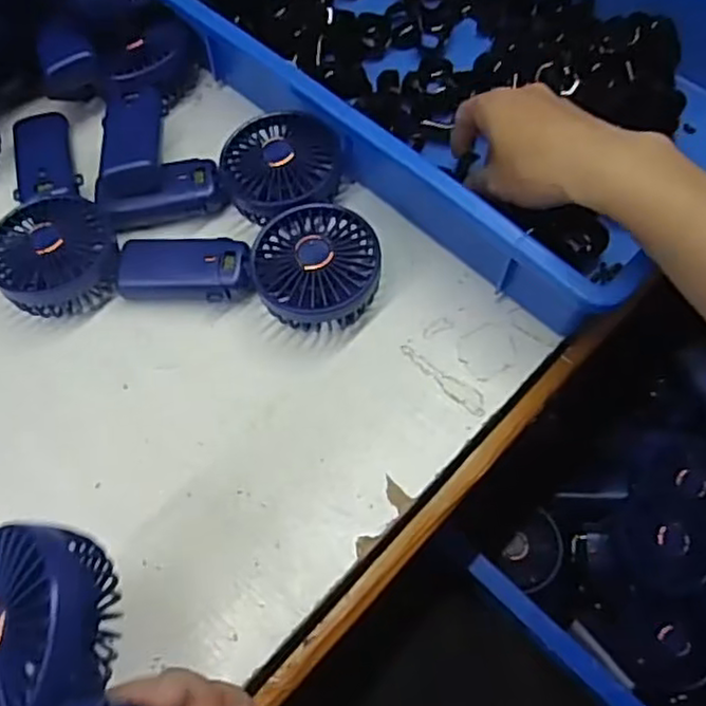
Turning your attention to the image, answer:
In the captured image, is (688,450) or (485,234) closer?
(485,234)

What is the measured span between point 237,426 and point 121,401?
0.084m

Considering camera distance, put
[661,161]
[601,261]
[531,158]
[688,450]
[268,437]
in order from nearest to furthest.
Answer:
[661,161]
[531,158]
[268,437]
[601,261]
[688,450]

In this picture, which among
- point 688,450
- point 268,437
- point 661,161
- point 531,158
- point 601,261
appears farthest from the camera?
point 688,450

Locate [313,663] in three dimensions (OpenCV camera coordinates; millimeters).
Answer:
(-25, 187, 435)

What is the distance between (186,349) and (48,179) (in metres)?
0.170

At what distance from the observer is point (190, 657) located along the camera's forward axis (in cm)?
41.0

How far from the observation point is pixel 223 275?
0.488 metres

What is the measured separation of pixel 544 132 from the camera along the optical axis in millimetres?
425

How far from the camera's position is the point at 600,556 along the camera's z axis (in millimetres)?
699

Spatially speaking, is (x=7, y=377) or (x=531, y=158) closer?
(x=531, y=158)

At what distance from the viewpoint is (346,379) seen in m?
0.491

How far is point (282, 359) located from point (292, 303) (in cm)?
4.0

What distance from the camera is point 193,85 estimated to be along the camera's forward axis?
23.81 inches

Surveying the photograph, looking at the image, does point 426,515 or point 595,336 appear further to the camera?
point 595,336

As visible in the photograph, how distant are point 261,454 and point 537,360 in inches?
7.75

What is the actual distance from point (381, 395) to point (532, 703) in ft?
0.886

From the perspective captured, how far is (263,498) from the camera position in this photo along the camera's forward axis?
45.0 centimetres

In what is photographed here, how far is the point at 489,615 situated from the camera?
592mm

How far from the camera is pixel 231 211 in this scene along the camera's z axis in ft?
1.776

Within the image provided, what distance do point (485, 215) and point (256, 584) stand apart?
26.7cm

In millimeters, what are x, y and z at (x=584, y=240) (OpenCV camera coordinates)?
(164, -80, 518)

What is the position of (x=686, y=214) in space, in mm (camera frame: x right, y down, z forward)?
(163, -68, 360)
